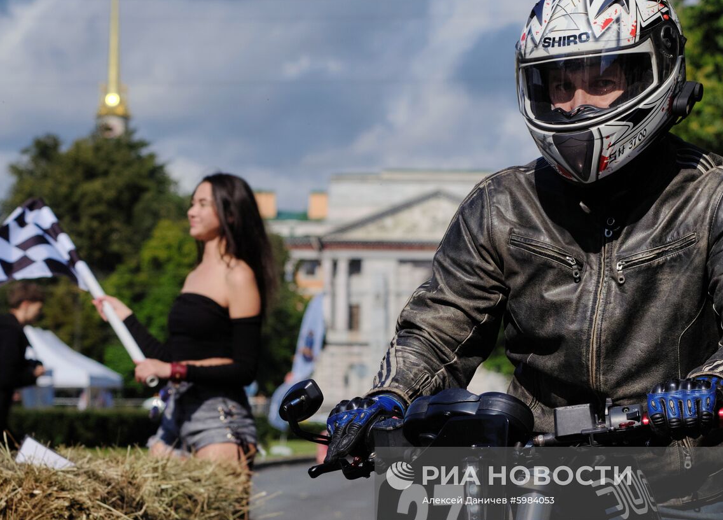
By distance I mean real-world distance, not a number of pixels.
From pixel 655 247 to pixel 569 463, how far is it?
2.21 feet

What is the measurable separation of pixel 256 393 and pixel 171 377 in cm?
6320

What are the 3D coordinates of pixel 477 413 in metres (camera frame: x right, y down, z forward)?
(0.20, 0.27, 2.01)

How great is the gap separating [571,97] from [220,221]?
3.54 metres

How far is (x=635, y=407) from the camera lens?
206 centimetres

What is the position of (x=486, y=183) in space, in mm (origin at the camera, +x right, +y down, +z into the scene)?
(334, -204, 3107)

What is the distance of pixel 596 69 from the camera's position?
2.74 metres

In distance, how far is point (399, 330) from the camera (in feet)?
9.57

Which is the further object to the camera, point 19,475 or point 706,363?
point 19,475

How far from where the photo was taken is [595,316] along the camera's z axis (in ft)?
8.87

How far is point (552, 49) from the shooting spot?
8.92ft

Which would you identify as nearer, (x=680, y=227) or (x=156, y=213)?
(x=680, y=227)

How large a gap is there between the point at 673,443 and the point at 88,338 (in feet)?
206

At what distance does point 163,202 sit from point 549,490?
65473 mm

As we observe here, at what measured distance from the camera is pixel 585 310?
107 inches

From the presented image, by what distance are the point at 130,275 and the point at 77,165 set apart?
26.9ft

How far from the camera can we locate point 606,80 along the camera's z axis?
9.07 feet

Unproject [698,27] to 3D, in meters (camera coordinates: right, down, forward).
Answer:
(5.09, -3.50, 17.51)

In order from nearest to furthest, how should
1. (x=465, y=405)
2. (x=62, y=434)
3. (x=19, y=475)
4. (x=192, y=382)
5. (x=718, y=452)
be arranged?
(x=465, y=405) → (x=718, y=452) → (x=19, y=475) → (x=192, y=382) → (x=62, y=434)

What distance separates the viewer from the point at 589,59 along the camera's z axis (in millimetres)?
2706

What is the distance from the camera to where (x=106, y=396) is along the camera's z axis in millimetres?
46093

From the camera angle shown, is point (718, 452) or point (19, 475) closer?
point (718, 452)

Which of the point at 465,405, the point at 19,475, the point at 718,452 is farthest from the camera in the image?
the point at 19,475
